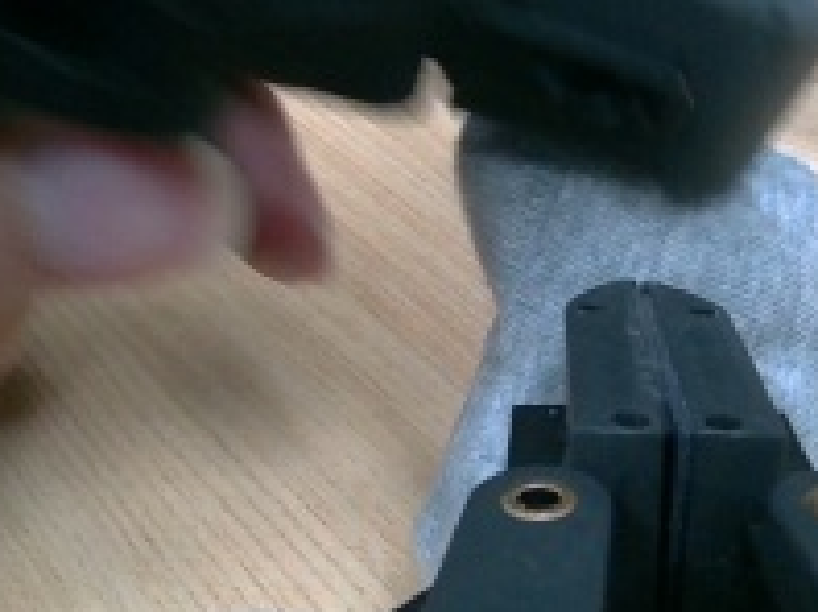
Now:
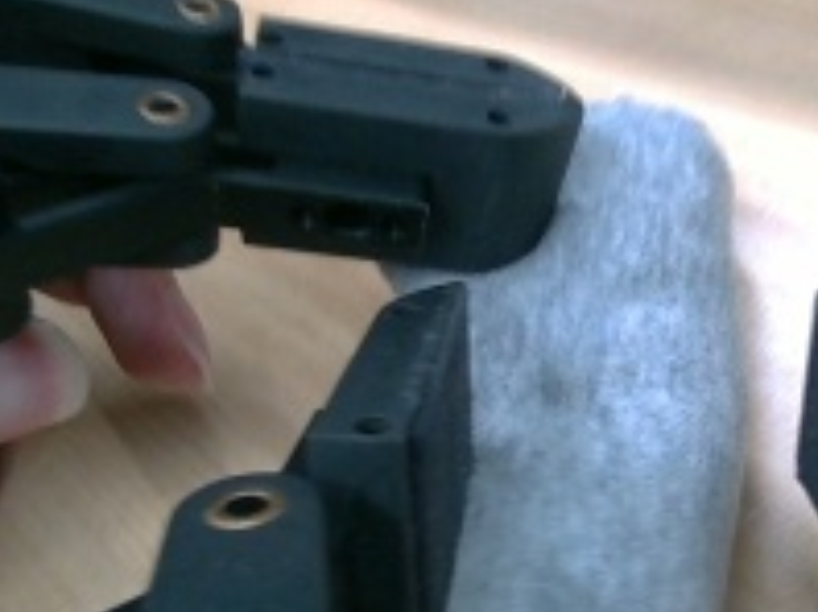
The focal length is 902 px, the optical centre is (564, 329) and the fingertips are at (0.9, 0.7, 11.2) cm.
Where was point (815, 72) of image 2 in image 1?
out of view
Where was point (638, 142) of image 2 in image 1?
[771, 188]
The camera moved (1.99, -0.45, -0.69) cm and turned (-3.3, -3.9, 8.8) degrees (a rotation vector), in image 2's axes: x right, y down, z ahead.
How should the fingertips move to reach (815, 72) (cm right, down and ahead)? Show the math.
In image 1: out of view, so can't triangulate
Depth ~ 16.0 cm
Right of the camera = (x - centre x) * depth / focal length = (815 - 564) * 16.0 / 902 = 4.5 cm
Down from the camera = (y - centre y) * depth / focal length = (72 - 329) * 16.0 / 902 = -4.6 cm
Offset = (right, down, depth) - fingertips = (4.5, -4.6, 16.0) - (0.9, 0.7, 11.2) = (3.6, -5.3, 4.8) cm
Would closing now pinch that exact spot? no
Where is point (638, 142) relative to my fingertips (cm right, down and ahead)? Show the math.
In image 1: (771, 188)
Lens distortion: small
Corrected for the turn = (771, 188) rotated by (3.3, 3.9, -8.8) degrees = (810, 96)
Disparity in x = 810 - 638 = 172 px
Pixels from centre = 810 - 564 = 246 px
Depth = (focal length * move right - pixels from centre * move ahead) / disparity = (902 * 1.99 - 246 * (-0.69)) / 172 = (1794.98 - (-169.74)) / 172 = 1964.72 / 172 = 11.4 cm
Right of the camera = (x - centre x) * depth / focal length = (638 - 564) * 11.4 / 902 = 0.9 cm
Down from the camera = (y - centre y) * depth / focal length = (142 - 329) * 11.4 / 902 = -2.4 cm
Offset = (right, down, depth) - fingertips = (0.9, -2.4, 11.4) - (0.9, 0.7, 11.2) = (0.0, -3.1, 0.2) cm
Would closing now pinch that exact spot? no
